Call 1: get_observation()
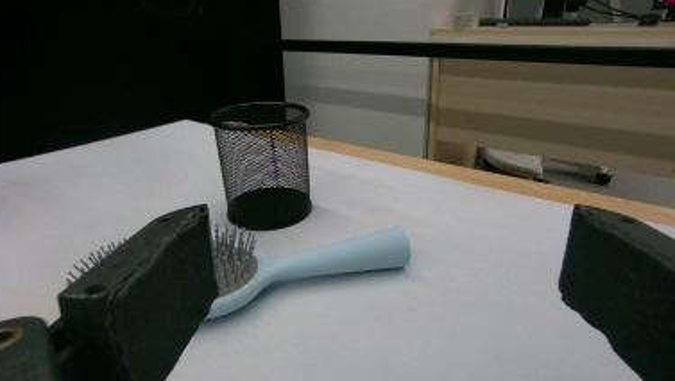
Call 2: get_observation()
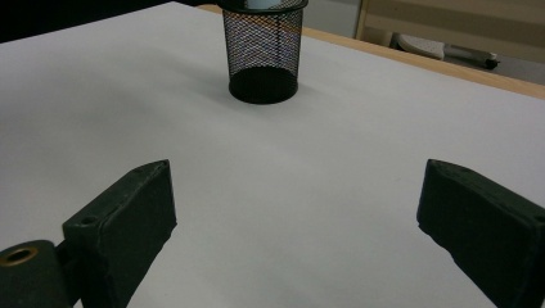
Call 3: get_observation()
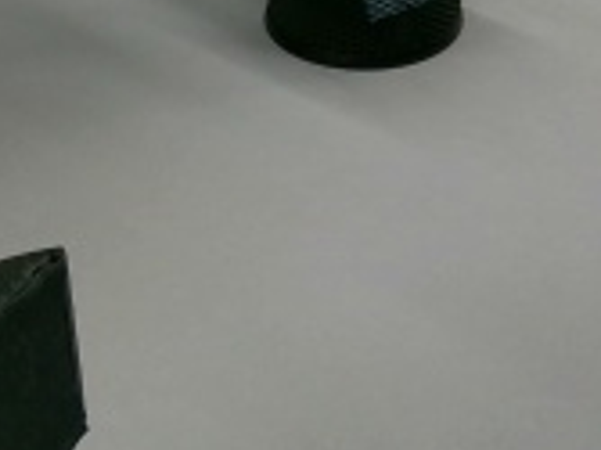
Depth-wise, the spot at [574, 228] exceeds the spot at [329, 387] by 37 mm.
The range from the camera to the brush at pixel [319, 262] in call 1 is 279 mm.
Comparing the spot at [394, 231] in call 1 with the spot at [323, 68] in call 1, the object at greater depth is the spot at [323, 68] in call 1.
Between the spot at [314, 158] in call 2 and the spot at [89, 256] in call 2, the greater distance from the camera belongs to the spot at [314, 158] in call 2.
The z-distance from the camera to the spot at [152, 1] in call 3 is 351 mm.
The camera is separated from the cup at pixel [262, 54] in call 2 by 272 mm.
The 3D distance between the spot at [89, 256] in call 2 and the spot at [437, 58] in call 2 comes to 2025 mm.
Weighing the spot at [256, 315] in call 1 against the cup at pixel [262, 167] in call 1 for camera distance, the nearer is the spot at [256, 315] in call 1.
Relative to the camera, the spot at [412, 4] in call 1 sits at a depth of 1416 mm.
